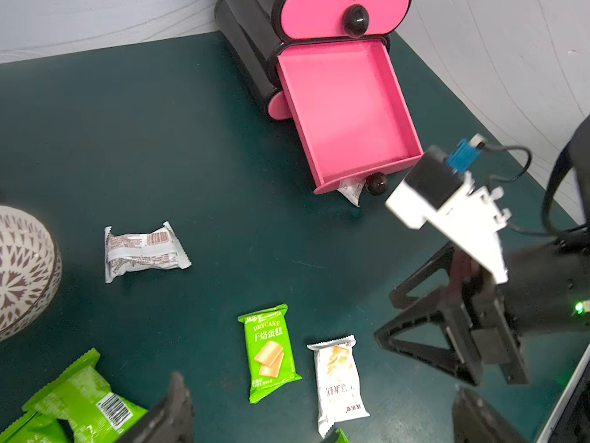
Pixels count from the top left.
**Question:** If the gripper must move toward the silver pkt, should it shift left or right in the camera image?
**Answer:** Left.

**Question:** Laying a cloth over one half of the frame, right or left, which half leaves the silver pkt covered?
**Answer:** Left.

